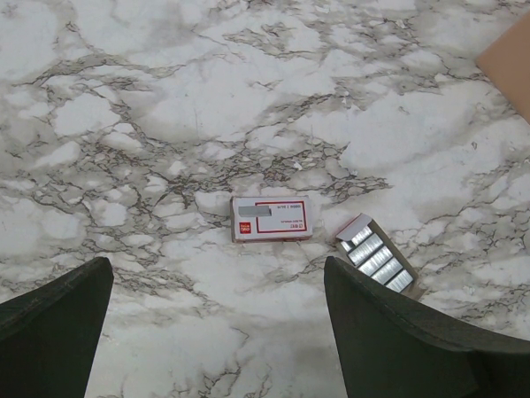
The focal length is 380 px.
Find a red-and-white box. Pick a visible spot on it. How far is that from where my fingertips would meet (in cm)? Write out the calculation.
Where the fingertips would meet: at (216, 266), depth ≈ 14.9 cm
Red-and-white box: at (269, 217), depth ≈ 32.8 cm
Ahead = object depth − fingertip depth = 32.8 − 14.9 = 17.9 cm
Right of the fingertips ≈ 3.6 cm
Down from the fingertips ≈ -1.9 cm
Straight-line distance = √(ahead² + right² + down²) = √(17.9² + 3.6² + (-1.9)²) = 18.4 cm
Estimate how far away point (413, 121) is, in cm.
38.1
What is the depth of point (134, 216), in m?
0.333
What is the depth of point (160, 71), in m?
0.366
